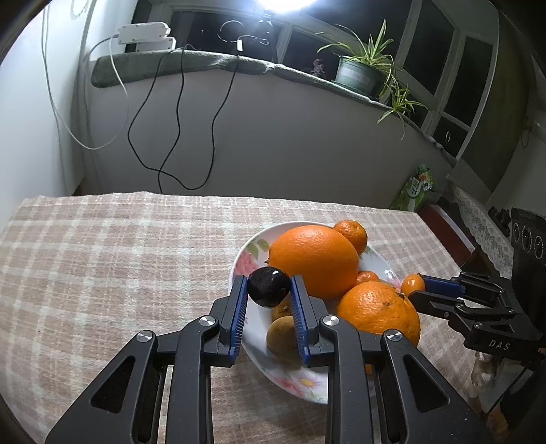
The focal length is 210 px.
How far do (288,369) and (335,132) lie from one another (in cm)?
59.4

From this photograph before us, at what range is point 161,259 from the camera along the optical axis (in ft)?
0.594

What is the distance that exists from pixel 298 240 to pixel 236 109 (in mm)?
413

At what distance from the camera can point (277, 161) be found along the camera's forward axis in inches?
22.44

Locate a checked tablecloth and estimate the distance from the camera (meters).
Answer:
[102, 259], 0.156 meters

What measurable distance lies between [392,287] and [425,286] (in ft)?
0.212

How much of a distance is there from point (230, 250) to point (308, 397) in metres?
0.156

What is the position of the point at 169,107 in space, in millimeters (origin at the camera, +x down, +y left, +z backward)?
(-263, 219, -370)

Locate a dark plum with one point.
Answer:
(268, 286)

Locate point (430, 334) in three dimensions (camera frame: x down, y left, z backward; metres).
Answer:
(0.135, -0.203, -0.180)

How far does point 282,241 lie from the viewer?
0.161 m

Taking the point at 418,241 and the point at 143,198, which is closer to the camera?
the point at 143,198

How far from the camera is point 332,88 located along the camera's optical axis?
0.450 meters

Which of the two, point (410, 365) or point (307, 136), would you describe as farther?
point (307, 136)

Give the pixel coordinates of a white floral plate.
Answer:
[245,259]

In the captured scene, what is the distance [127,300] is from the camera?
0.459 ft

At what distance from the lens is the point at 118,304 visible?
0.440ft

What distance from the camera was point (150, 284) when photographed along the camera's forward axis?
0.521ft

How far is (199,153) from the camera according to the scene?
0.485 metres

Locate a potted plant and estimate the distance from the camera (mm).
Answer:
[358,73], 471 mm

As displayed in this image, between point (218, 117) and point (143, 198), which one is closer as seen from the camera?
point (143, 198)
